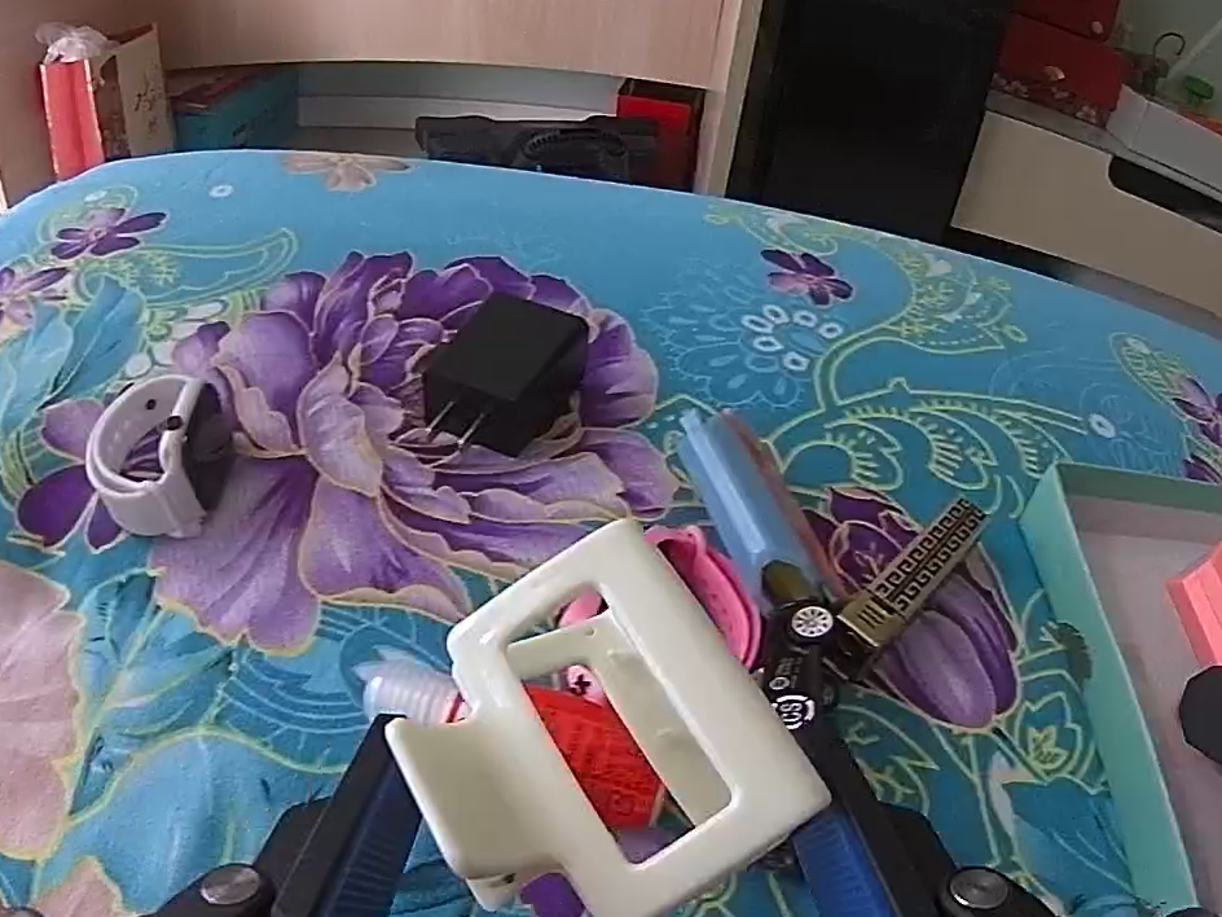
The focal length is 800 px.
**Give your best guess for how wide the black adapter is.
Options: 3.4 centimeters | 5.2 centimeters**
5.2 centimeters

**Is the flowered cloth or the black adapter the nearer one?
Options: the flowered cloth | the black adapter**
the flowered cloth

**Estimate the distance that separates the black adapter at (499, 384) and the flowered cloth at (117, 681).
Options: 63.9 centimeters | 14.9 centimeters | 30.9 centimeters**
14.9 centimeters

